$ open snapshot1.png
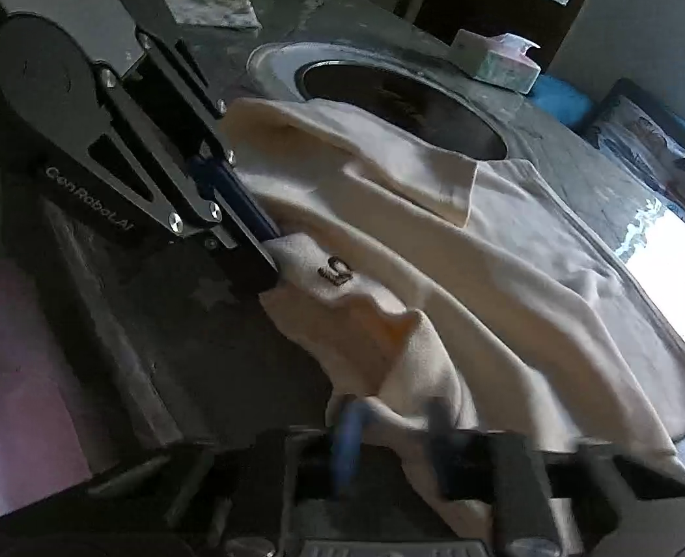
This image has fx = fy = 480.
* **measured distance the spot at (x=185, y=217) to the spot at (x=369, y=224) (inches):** 4.3
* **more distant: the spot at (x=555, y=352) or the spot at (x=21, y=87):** spot at (x=555, y=352)
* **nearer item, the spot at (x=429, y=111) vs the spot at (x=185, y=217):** spot at (x=185, y=217)
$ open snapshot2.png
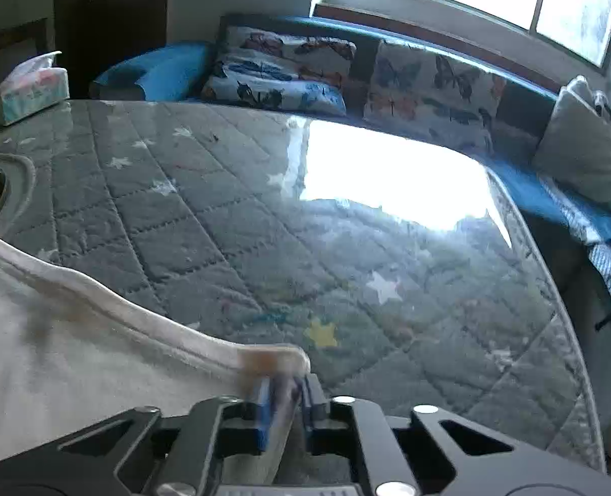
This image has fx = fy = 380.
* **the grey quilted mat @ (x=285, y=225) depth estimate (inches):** 11.0
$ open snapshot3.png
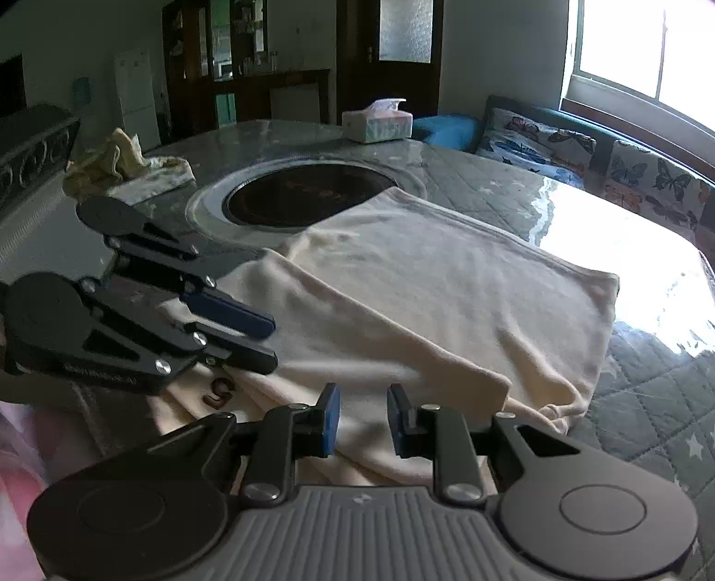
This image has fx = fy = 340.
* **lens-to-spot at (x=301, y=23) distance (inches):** 84.2
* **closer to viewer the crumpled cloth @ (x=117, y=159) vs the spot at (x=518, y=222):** spot at (x=518, y=222)
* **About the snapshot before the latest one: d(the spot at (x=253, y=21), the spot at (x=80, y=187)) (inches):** 65.2
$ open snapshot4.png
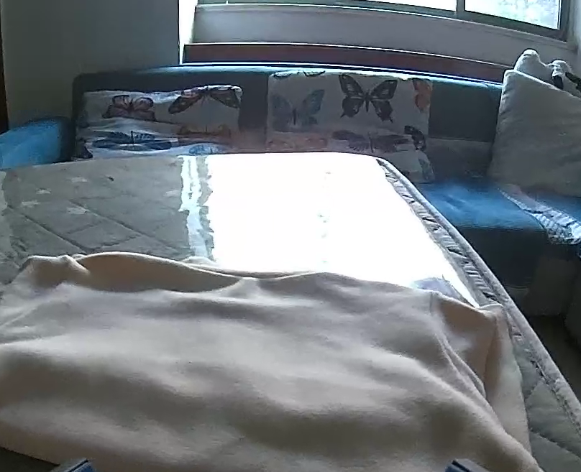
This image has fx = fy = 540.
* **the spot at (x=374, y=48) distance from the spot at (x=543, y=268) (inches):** 55.3
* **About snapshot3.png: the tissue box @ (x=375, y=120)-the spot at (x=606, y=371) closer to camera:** spot at (x=606, y=371)
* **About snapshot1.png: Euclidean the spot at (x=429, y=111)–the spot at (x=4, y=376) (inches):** 18.4
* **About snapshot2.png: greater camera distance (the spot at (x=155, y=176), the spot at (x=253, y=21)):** spot at (x=253, y=21)
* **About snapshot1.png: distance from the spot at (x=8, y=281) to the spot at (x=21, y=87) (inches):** 5.1
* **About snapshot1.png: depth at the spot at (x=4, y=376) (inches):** 6.1
